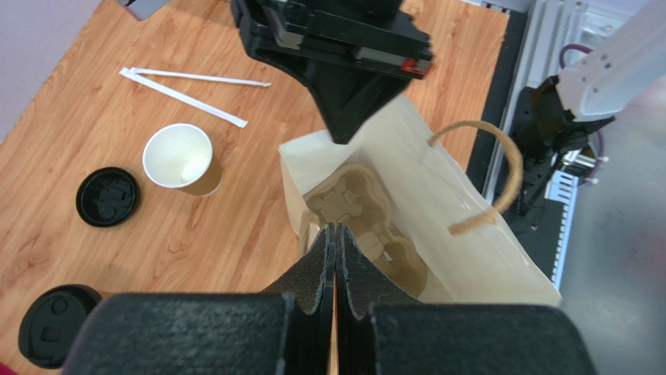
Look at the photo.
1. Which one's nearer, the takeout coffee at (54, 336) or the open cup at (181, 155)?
The takeout coffee is closer to the camera.
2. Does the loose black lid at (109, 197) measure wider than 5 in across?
No
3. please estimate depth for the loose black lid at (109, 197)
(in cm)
Roughly 50.5 cm.
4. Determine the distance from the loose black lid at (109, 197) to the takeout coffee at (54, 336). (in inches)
Just about 8.2 in.
